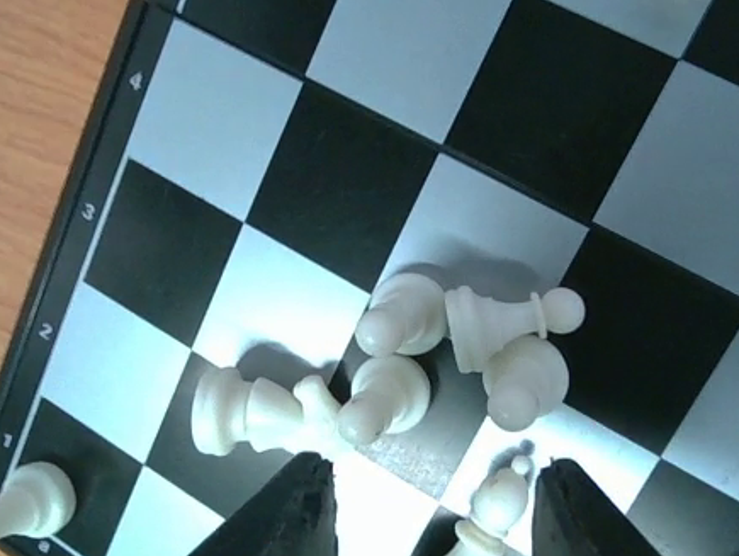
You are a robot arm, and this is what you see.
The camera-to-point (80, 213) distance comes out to 16 cm.
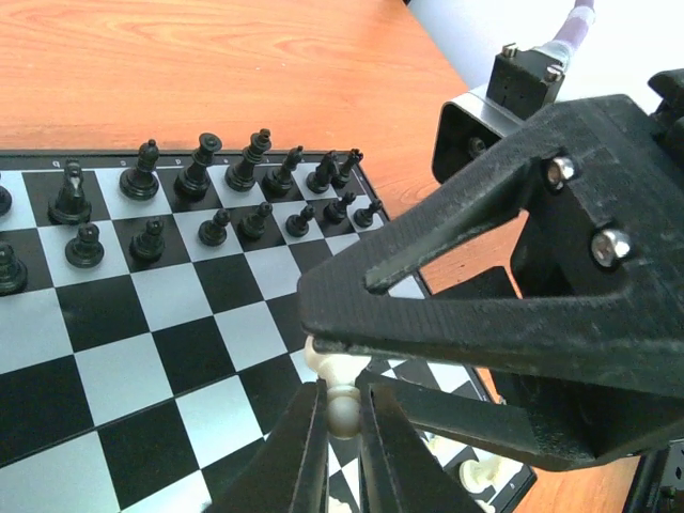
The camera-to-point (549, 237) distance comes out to 10 cm.
